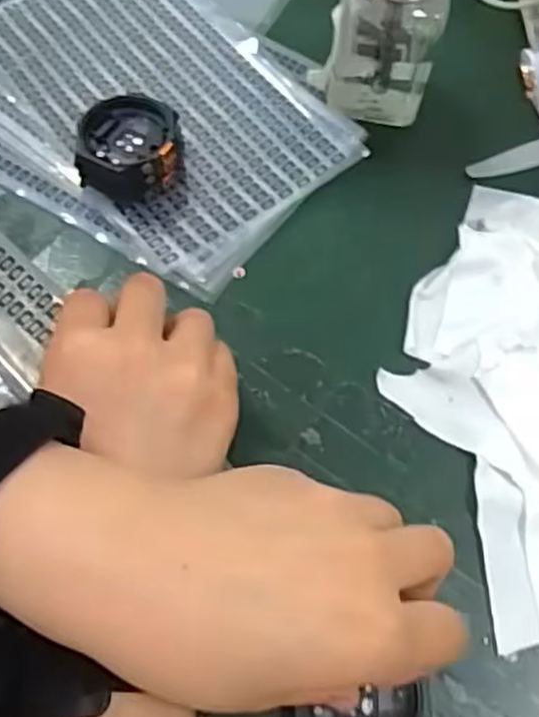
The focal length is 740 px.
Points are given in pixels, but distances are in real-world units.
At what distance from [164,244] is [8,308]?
0.262 ft

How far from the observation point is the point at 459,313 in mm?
364

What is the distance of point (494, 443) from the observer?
13.22 inches

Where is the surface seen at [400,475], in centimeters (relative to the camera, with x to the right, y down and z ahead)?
(5.9, 5.2, 33.5)

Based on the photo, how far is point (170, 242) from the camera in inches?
14.57

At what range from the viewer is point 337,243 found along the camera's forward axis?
15.01 inches

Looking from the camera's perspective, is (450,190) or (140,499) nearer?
(140,499)

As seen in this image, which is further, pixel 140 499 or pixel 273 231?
pixel 273 231

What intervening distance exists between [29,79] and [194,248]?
0.502ft

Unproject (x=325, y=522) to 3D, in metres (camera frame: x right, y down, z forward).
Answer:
(0.018, 0.051, 0.240)

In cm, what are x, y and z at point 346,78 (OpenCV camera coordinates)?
(4.5, -16.4, 41.4)

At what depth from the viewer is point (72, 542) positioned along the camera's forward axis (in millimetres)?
213

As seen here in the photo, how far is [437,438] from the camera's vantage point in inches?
13.47

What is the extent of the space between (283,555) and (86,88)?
1.004 ft

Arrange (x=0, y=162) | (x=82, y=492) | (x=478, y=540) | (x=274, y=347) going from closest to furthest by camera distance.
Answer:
1. (x=82, y=492)
2. (x=478, y=540)
3. (x=274, y=347)
4. (x=0, y=162)

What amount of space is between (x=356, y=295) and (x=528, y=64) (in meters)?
0.136

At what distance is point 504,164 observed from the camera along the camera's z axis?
408mm

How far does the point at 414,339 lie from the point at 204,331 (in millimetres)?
109

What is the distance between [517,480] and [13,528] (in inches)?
8.44

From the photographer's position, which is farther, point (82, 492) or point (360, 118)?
point (360, 118)

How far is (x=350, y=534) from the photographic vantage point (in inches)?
9.49

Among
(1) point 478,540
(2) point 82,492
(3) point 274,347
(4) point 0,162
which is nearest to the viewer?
(2) point 82,492

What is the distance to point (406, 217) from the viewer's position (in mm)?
388
